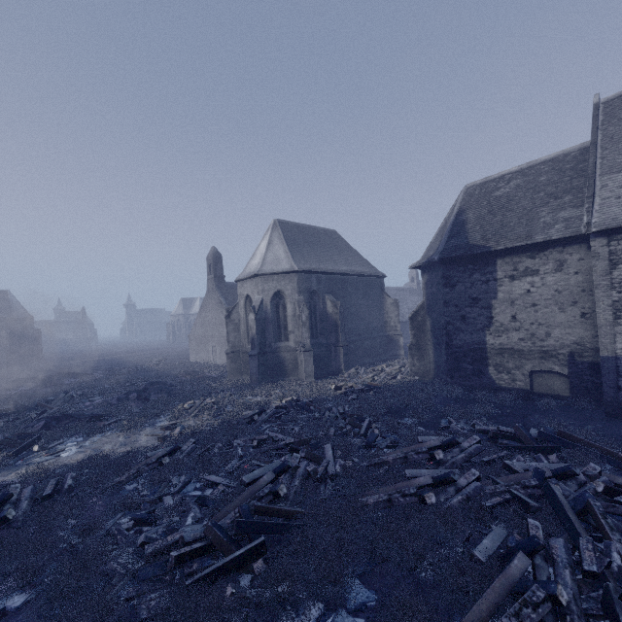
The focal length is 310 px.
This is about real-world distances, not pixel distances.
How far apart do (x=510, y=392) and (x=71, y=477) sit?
56.1 feet

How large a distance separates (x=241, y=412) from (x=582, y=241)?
638 inches

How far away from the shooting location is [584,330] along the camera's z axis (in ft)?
41.1

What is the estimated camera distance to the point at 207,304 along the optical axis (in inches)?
1396

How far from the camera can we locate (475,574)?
15.2 ft

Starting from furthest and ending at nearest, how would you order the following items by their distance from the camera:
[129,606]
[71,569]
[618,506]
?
[618,506] > [71,569] > [129,606]

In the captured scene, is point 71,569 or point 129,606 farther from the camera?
point 71,569

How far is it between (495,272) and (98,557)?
55.2 feet

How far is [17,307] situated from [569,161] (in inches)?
2762

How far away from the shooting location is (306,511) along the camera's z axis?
6.61 m

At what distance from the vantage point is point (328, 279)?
23234mm

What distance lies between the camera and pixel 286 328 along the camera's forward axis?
71.0 feet

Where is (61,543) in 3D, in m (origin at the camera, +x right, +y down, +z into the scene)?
(-5.07, 4.73, 6.32)

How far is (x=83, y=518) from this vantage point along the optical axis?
7211 millimetres

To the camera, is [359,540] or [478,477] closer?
[359,540]

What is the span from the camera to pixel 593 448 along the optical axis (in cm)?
852

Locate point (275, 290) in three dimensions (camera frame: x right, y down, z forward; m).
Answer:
(-2.41, -1.42, 21.17)

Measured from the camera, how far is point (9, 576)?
213 inches

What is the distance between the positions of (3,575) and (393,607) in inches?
269

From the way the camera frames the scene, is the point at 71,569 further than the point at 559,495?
No

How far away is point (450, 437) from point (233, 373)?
1653 cm

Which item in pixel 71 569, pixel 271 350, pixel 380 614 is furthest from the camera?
pixel 271 350

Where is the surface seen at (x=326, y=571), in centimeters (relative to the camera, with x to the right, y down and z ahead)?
(24, 423, 504)
